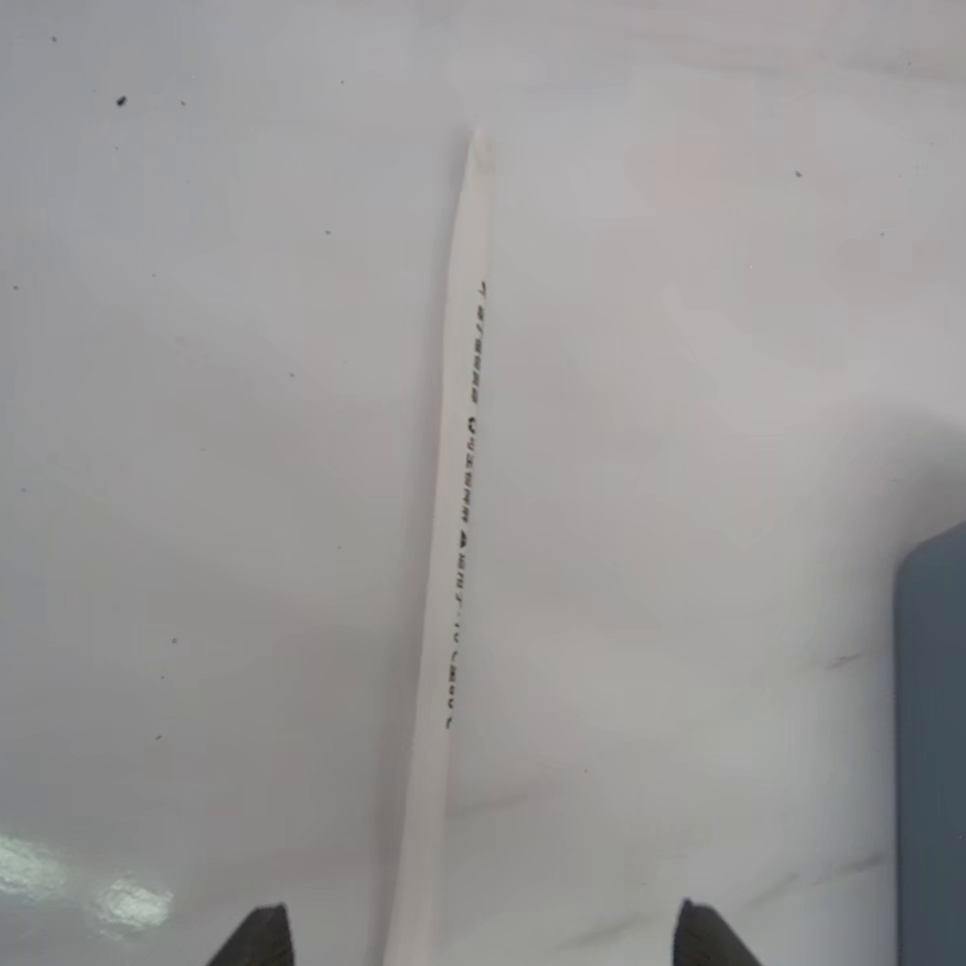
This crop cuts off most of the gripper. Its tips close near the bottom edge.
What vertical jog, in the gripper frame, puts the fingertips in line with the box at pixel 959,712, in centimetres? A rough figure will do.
2 cm down
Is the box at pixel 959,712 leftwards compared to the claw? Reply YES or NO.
NO
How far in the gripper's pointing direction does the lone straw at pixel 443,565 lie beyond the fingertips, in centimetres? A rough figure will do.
9 cm
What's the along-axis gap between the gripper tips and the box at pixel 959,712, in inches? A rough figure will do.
3 in
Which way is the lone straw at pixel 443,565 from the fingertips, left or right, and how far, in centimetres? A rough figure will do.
1 cm left
